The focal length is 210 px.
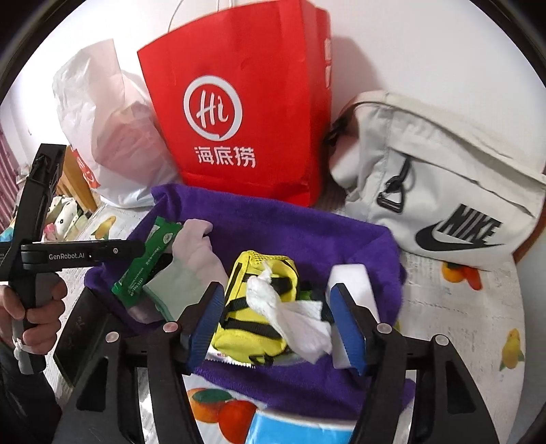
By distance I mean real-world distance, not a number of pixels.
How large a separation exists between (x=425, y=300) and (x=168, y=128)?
40.6 centimetres

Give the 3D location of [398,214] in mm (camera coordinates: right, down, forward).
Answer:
(133, -19, 204)

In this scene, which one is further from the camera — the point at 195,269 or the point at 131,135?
the point at 131,135

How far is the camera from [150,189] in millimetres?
311

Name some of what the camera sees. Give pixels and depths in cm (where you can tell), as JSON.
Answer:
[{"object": "yellow pouch", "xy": [253, 307], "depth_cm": 15.9}, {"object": "dark flat case", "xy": [82, 335]}, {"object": "crumpled white tissue", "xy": [290, 314], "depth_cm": 14.5}]

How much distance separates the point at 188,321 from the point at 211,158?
9.22 inches

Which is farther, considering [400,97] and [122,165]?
[122,165]

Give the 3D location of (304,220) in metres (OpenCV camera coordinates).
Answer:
(0.033, -0.015, 0.254)

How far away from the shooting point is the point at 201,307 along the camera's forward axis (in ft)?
0.29

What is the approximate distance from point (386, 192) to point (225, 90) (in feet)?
0.67

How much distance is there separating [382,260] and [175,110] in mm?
307

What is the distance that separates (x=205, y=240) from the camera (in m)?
0.24

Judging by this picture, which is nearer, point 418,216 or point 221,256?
point 418,216

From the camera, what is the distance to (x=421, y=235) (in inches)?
7.94

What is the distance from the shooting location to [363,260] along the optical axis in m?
0.21

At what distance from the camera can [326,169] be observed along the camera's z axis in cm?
28.6

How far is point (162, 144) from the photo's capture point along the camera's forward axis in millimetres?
306

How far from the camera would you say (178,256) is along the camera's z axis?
0.723ft
